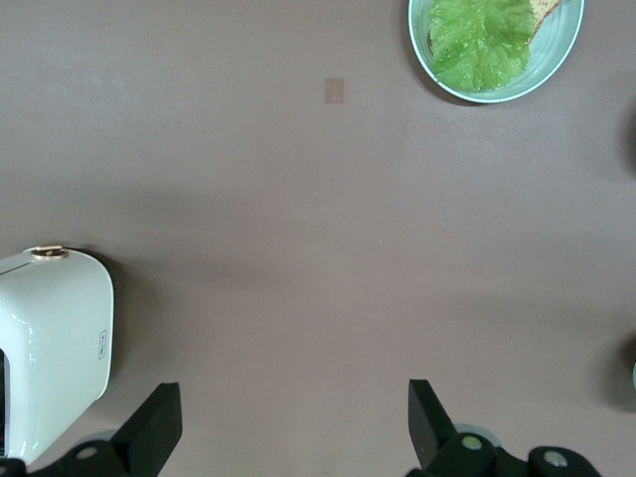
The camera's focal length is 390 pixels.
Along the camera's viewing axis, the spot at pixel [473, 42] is 44.1 cm out.
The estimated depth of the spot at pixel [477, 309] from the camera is 54.2 cm.
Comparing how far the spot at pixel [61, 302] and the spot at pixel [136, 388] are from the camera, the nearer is the spot at pixel [61, 302].
